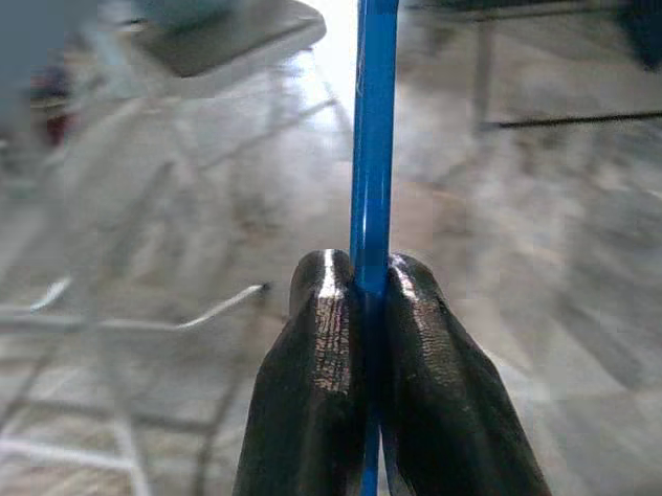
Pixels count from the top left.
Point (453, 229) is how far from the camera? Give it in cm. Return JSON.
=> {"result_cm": 99.3}
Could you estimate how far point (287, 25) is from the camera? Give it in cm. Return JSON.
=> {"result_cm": 85.4}
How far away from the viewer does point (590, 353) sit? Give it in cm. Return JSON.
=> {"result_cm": 80.6}
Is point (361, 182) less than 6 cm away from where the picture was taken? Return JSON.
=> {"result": false}
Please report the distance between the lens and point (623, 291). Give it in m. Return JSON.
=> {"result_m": 0.864}
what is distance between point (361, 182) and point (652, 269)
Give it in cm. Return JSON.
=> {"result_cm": 104.4}
